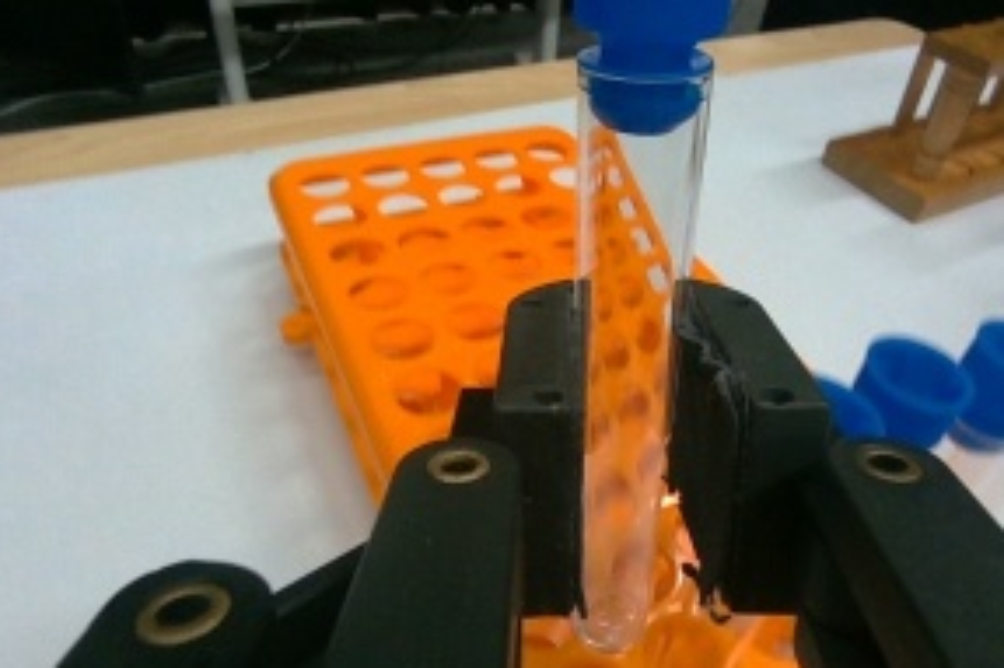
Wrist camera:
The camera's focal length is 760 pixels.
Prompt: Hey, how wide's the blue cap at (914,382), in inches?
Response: 0.6 inches

